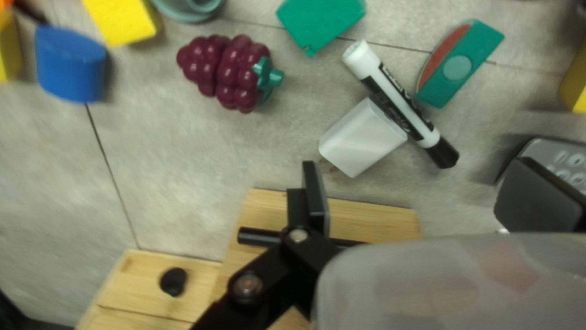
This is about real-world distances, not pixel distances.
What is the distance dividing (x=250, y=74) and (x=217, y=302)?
0.461 ft

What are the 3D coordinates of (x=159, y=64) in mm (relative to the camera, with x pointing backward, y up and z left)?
(-251, 81, 100)

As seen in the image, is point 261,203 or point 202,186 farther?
point 202,186

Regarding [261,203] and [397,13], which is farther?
[261,203]

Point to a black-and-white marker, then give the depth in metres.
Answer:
(400, 101), 0.220 metres

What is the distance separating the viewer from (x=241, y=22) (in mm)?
221

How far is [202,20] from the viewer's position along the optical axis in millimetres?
218

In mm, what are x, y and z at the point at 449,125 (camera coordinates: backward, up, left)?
(-245, 34, -118)

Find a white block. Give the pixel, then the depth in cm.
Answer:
[363,137], 23.4 cm

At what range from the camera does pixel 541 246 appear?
0.084 meters

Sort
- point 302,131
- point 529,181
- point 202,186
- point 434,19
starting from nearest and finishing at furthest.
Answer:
point 529,181, point 434,19, point 302,131, point 202,186

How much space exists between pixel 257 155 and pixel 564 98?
220 millimetres

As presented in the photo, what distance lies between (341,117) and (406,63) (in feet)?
0.195

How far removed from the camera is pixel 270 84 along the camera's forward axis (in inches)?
8.29

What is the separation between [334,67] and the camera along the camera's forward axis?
0.756 feet

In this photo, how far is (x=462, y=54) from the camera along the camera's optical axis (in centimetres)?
18.7

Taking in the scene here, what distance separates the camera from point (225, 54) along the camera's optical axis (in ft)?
0.654

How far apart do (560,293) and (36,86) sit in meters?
0.362

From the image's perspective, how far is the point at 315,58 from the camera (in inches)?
8.99
